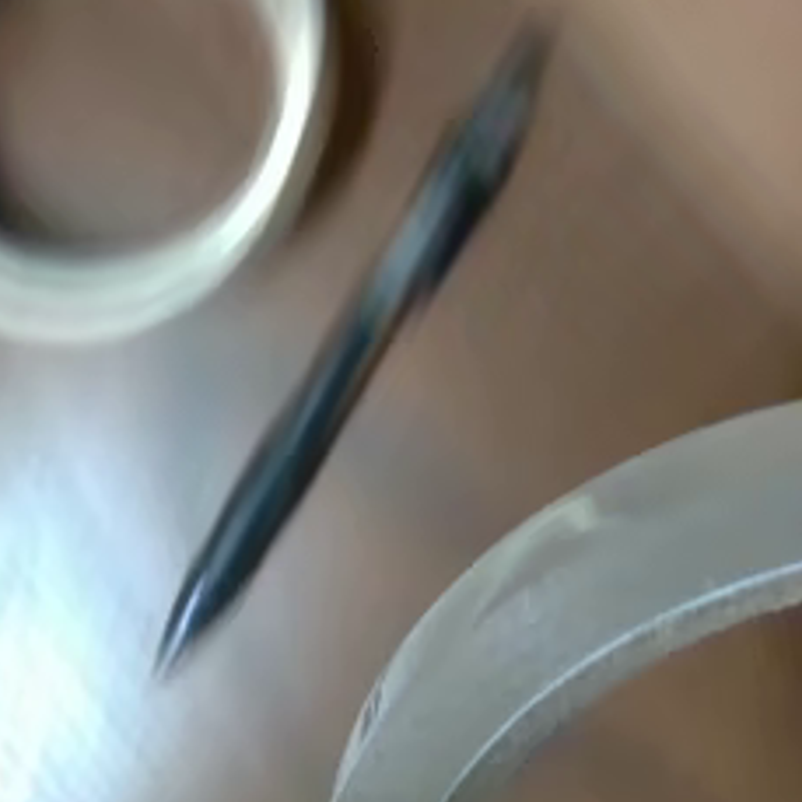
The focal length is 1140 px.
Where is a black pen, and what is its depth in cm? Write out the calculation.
Location: (474, 162)
Edge pixels: (161, 675), (546, 44)
Size in pixels = √((546 - 161)² + (675 - 44)²) = 739 px
Real size ≈ 14.9 cm
Depth = focal length × real size / size in pixels = 1140 × 14.9 / 739 = 23.0 cm
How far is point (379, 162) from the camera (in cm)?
22.4
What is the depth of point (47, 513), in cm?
24.3
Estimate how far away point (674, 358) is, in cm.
22.3
